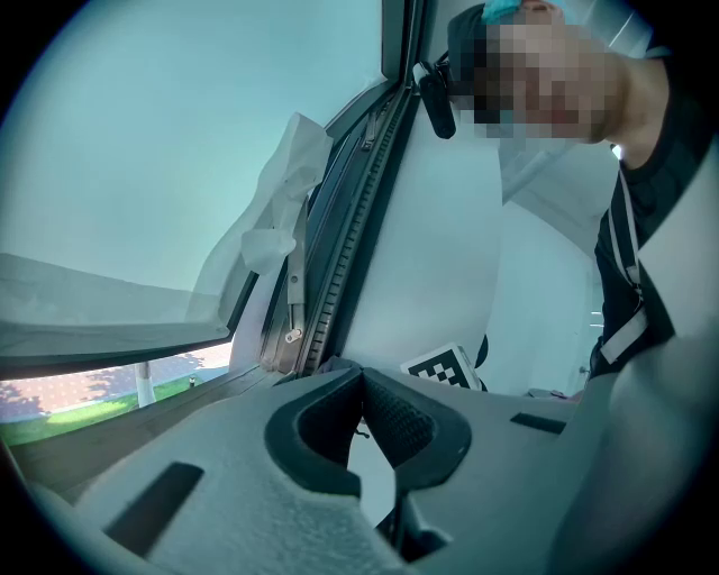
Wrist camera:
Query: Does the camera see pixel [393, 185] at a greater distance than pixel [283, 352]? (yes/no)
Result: yes
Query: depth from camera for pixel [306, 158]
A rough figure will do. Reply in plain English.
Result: 9 inches, roughly.
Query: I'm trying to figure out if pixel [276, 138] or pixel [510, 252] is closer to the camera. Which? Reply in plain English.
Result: It looks like pixel [276, 138] is nearer.
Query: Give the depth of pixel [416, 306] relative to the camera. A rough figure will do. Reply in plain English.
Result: Maybe 12 inches.
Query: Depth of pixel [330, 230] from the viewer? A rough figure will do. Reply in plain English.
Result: 11 inches.
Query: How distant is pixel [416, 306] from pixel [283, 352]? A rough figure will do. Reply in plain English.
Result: That's roughly 10 inches.
